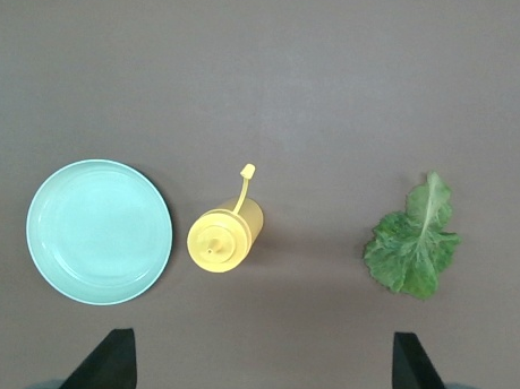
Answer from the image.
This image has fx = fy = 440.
- A crop window starts centred on the image; to move it farther from the lettuce leaf, should it slide right or left?
- left
- Would moving the lettuce leaf leftward in the camera view bring it horizontally closer to the yellow squeeze bottle at pixel <222, 235>?
- yes
